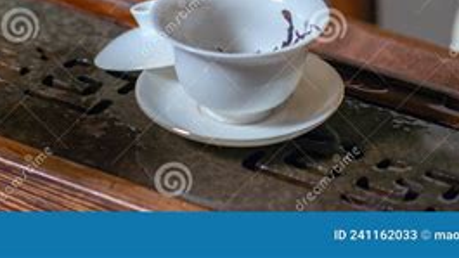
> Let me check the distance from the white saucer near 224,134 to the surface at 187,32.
2.5 inches
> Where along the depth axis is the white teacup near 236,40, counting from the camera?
40.9 inches
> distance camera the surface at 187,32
40.3 inches
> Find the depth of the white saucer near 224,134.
39.1 inches
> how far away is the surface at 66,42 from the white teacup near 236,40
4.7 inches
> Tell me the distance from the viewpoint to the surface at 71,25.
44.6 inches
